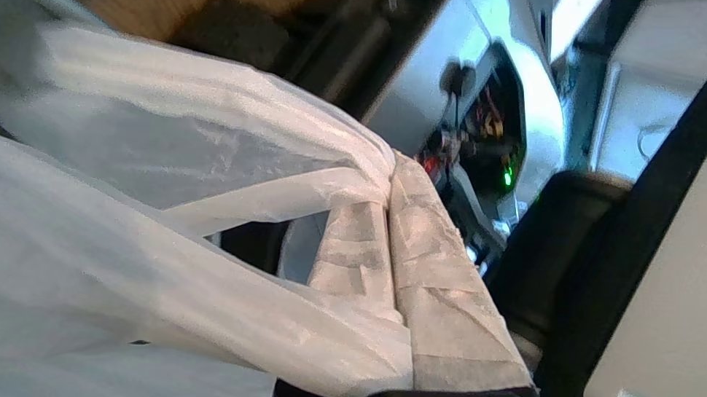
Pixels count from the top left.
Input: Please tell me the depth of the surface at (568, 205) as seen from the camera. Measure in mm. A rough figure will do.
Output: 413mm
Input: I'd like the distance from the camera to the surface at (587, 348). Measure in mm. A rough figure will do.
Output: 340mm
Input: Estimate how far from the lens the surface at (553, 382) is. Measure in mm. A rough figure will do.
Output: 353mm
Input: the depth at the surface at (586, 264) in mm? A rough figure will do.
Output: 380mm
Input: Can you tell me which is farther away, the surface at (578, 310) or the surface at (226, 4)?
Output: the surface at (226, 4)
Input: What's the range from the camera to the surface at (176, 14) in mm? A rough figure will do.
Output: 456mm
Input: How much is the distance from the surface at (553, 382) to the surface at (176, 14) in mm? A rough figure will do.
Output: 462mm
